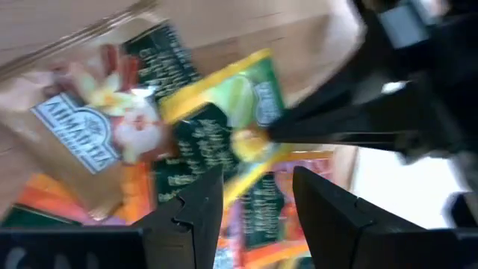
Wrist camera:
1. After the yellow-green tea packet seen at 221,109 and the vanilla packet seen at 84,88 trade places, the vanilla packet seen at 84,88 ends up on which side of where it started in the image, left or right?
right
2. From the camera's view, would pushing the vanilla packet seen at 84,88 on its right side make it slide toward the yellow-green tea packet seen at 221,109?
no
